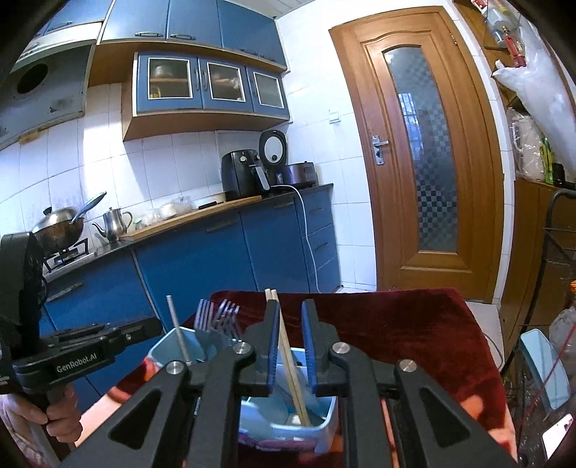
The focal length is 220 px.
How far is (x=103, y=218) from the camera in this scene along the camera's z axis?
813mm

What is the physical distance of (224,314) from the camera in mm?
211

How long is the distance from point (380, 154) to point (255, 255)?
3.017 ft

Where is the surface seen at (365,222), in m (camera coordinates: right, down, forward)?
(0.508, -0.181, 1.387)

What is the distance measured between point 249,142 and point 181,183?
64.1cm

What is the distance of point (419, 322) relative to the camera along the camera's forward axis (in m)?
0.304

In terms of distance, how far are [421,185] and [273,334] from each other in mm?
1301

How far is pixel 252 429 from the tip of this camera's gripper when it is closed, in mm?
109

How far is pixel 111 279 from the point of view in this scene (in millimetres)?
521

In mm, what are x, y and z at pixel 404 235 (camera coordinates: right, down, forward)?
(708, -92, 1226)

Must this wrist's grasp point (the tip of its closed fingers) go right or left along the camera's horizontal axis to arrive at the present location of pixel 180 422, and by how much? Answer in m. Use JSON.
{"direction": "left", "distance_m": 0.036}

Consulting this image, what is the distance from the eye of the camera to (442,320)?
0.941ft

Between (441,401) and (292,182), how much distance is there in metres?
1.362

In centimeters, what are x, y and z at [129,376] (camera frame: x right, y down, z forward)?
(-29.4, 23.2, 27.7)

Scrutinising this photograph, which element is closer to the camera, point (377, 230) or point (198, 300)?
point (198, 300)

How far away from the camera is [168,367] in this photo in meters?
0.063

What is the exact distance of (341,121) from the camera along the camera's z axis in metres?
1.221

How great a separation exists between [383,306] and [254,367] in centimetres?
36.5

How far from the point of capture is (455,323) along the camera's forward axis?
26.5cm

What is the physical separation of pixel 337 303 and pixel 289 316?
0.321 feet

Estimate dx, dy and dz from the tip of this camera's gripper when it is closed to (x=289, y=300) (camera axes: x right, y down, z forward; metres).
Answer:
(0.002, 0.074, 0.345)

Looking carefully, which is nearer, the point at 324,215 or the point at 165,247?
the point at 165,247

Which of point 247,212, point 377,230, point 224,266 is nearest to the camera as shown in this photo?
point 224,266

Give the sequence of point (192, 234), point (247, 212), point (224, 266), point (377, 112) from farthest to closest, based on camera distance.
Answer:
point (377, 112) > point (247, 212) > point (224, 266) > point (192, 234)

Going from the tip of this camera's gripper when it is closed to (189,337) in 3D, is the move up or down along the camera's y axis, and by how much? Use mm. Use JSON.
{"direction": "down", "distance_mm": 68}

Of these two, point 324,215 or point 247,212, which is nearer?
point 247,212

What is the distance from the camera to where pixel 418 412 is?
4.3 cm
